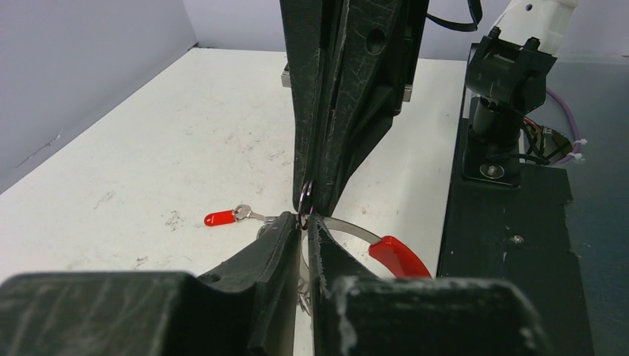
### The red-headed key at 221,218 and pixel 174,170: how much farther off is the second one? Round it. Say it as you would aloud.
Nine centimetres

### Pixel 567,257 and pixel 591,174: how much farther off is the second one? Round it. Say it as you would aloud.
Seven centimetres

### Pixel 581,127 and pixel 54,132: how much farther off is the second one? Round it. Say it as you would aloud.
Seventeen centimetres

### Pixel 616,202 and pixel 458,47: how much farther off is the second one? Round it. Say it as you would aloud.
Thirty-one centimetres

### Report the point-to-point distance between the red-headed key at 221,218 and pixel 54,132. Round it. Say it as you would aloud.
Forty-seven centimetres

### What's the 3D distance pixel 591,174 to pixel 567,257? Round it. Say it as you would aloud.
Fifteen centimetres

